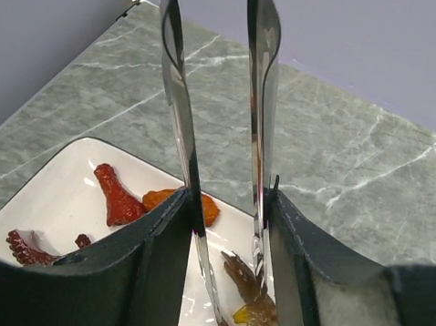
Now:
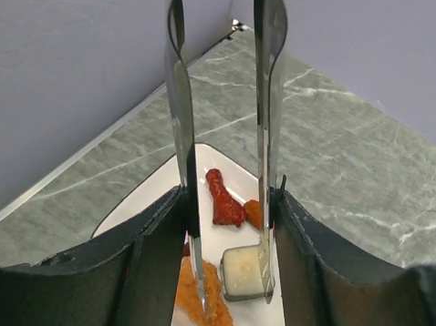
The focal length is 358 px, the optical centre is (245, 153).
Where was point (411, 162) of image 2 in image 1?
[334, 119]
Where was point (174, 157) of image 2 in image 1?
[55, 159]
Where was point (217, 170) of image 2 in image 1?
[107, 165]
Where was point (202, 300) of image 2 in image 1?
hidden
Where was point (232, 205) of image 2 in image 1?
[125, 201]
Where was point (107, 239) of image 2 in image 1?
on the gripper
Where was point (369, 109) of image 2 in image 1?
[285, 70]
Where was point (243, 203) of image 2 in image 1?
[140, 197]
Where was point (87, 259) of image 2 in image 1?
on the gripper
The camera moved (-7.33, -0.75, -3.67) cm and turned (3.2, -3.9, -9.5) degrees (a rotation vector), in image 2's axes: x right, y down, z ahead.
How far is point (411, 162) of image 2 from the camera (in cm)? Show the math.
Match in image 1: (334, 119)
Lens distortion: small
Without the rotation = (334, 119) rotated by (-3.2, 3.9, 9.5) degrees = (363, 156)
Parallax in x = 363 - 411 = -48 px
Pixels from centre = 363 - 245 = 118 px
Depth = (focal length * move right - pixels from centre * move ahead) / parallax = (358 * (-7.33) - 118 * (-3.67)) / (-48) = (-2624.14 - (-433.06)) / (-48) = -2191.08 / (-48) = 45.6 cm
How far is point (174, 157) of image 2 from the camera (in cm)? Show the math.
Match in image 1: (55, 159)
Lens distortion: small
Without the rotation = (55, 159) rotated by (-3.2, 3.9, 9.5) degrees = (85, 150)
Parallax in x = 85 - 174 = -89 px
Pixels from centre = 85 - 245 = -160 px
Depth = (focal length * move right - pixels from centre * move ahead) / parallax = (358 * (-7.33) - (-160) * (-3.67)) / (-89) = (-2624.14 - 587.2) / (-89) = -3211.34 / (-89) = 36.1 cm
